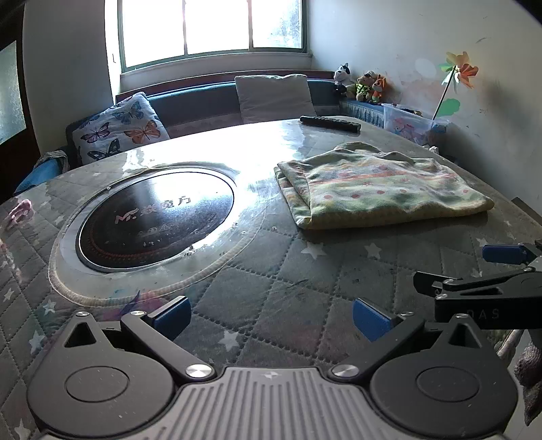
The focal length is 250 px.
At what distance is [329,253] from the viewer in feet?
0.763

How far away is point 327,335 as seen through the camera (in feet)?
0.551

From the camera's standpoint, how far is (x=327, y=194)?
0.270 metres

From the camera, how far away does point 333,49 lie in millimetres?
1968

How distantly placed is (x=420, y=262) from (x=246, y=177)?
26.0 centimetres

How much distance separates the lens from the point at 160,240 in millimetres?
257

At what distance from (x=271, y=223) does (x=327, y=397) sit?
0.750ft

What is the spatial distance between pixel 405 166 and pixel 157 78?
8.210 feet

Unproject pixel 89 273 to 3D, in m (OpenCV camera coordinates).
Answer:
(-0.198, 0.038, 0.217)

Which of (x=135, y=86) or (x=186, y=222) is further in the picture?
(x=135, y=86)

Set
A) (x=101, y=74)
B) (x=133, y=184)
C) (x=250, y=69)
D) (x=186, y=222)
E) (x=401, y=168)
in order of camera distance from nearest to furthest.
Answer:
(x=186, y=222) → (x=401, y=168) → (x=133, y=184) → (x=101, y=74) → (x=250, y=69)

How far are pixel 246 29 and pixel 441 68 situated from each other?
2063mm

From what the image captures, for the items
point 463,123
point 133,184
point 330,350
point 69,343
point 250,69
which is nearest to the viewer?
point 69,343

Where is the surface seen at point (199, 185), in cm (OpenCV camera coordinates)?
(-10.7, -7.7, 34.8)

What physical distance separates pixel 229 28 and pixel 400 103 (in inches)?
75.28

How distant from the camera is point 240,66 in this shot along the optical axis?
2.147m

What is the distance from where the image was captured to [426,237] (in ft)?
0.810

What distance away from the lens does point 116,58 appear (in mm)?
1489

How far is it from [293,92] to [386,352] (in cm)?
202.9

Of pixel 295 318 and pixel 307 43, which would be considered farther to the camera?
pixel 307 43

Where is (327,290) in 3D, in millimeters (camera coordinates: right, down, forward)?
(44, 43, 200)

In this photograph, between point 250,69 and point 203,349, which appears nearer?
point 203,349

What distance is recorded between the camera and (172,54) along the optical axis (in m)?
1.914
